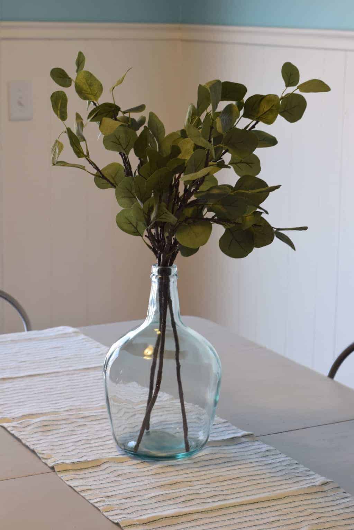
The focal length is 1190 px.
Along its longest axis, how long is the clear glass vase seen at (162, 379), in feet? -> approximately 0.9 feet
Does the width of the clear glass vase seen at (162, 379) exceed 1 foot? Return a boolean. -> false
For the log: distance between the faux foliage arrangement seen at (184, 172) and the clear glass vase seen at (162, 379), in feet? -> approximately 1.0 feet
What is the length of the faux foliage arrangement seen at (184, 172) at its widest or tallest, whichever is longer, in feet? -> approximately 1.7 feet
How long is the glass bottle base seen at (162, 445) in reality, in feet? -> approximately 0.4 feet
